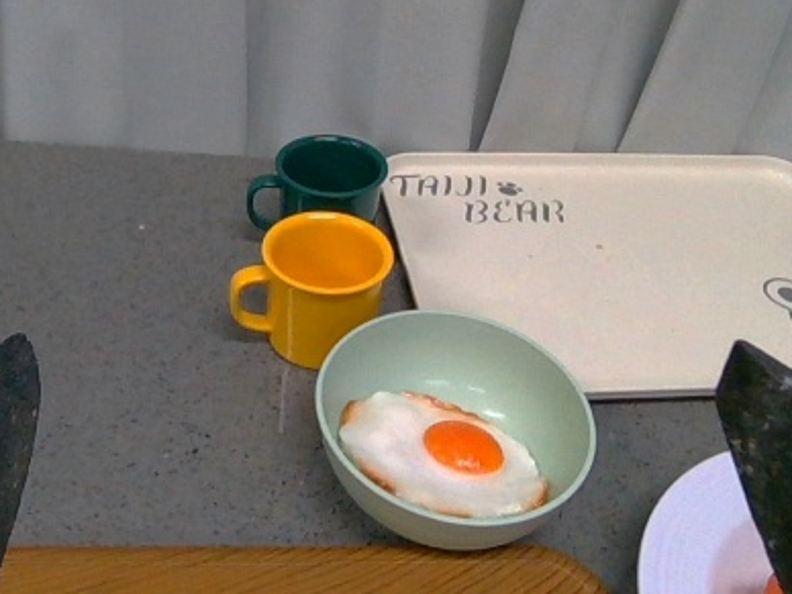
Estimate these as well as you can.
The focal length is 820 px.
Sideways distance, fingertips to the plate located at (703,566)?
Right 17.2 cm.
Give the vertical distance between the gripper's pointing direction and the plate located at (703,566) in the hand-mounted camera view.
Down 25.0 cm.
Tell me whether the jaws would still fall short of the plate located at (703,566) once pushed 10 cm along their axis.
Yes.
